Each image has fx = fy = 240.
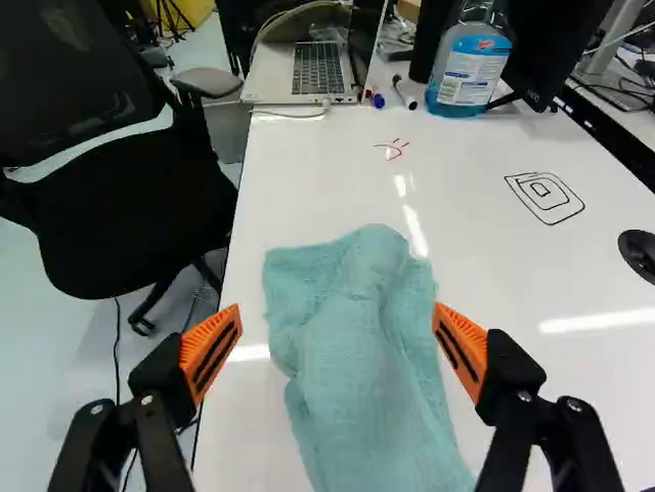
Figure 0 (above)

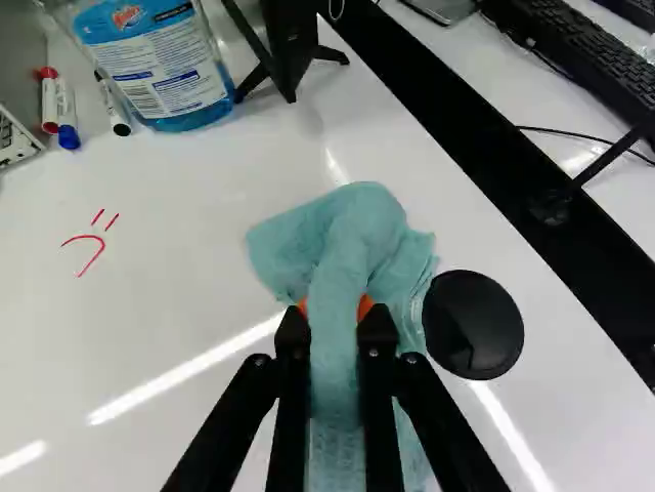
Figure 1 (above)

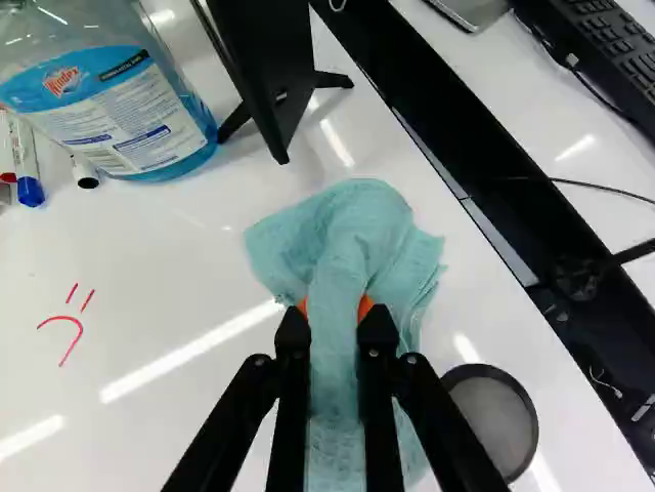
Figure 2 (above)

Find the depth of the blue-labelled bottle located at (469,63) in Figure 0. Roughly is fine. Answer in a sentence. The camera is 38cm from the blue-labelled bottle located at (469,63) in Figure 0.
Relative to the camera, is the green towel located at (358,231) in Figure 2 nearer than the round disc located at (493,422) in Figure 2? Yes
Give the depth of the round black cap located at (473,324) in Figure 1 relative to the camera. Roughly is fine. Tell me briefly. Depth: 21cm.
